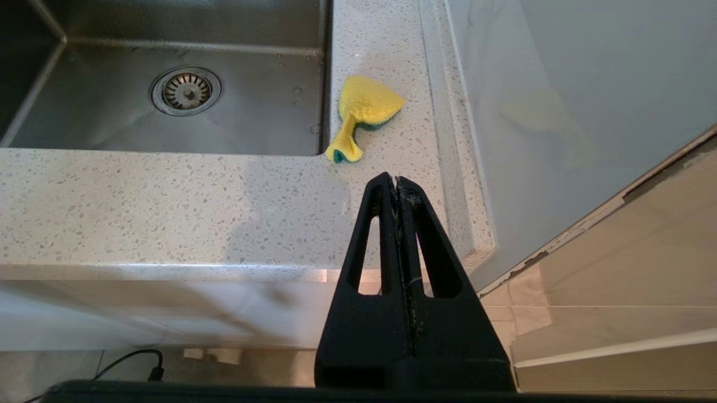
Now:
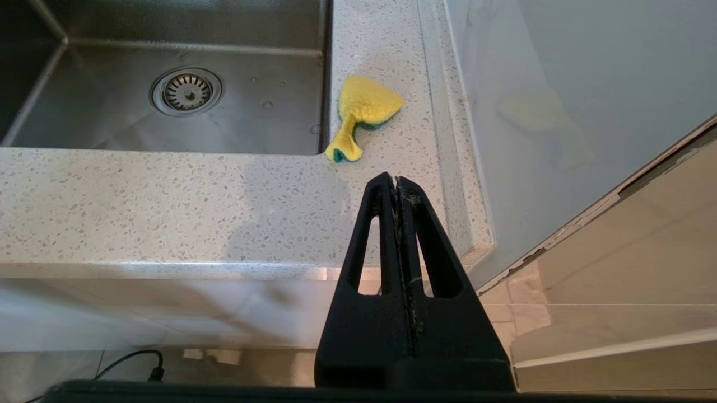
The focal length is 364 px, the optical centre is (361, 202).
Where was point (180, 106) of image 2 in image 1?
[179, 105]
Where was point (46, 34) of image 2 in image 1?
[45, 33]
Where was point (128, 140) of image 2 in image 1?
[127, 139]
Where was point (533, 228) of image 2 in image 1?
[535, 231]
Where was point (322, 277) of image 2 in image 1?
[322, 279]
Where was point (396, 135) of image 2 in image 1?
[396, 136]
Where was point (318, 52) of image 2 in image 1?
[318, 52]
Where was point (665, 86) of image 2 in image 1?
[672, 88]
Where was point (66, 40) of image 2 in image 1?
[65, 39]
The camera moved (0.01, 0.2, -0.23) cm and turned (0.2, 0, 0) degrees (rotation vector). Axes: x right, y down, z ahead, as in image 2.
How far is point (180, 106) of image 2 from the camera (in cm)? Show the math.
Match in image 1: (179, 105)
Lens distortion: small
Corrected for the turn = (179, 105) rotated by (-0.2, 0, 0) degrees = (179, 106)
Shift in x = 179 - 180 = -1 px, too small to triangulate
Depth by eye ≈ 60.9 cm
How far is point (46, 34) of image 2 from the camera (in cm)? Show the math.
Match in image 1: (45, 33)
Lens distortion: small
Corrected for the turn = (45, 33) rotated by (-0.2, 0, 0) degrees = (46, 35)
Shift in y = 35 - 34 = 1 px, too small to triangulate
Depth by eye ≈ 61.3 cm
